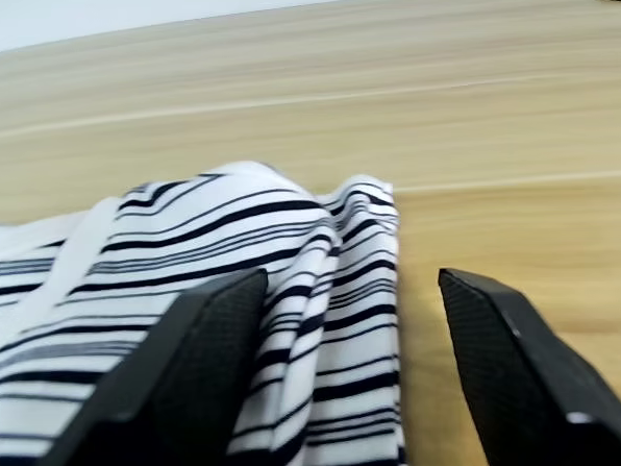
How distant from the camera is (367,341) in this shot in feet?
0.288

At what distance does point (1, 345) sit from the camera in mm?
109

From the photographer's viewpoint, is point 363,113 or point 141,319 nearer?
point 141,319

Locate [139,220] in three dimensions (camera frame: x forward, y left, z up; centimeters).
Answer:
(13.5, 7.1, 0.5)

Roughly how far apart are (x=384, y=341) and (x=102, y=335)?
92 millimetres

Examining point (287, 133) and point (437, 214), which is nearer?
point (437, 214)

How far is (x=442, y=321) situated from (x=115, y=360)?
0.101 metres

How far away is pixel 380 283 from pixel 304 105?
16.3 centimetres

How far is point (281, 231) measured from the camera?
0.116 m

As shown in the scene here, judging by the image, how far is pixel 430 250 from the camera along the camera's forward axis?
4.59 inches

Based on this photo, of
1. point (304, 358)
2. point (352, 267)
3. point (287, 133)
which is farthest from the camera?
point (287, 133)

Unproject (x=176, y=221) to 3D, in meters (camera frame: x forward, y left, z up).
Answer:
(0.130, 0.054, 0.004)

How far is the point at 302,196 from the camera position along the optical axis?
5.02 inches

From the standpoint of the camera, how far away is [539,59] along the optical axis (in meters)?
0.222

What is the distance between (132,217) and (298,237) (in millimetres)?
74

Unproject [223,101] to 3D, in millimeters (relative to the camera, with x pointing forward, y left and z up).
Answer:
(247, 65, 98)

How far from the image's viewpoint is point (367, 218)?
0.398 feet

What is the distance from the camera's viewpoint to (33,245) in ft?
0.466

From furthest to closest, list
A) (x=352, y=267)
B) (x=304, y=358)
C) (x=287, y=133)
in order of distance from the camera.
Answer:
1. (x=287, y=133)
2. (x=352, y=267)
3. (x=304, y=358)

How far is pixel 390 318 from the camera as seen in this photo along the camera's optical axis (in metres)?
0.091

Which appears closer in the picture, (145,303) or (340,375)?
(340,375)
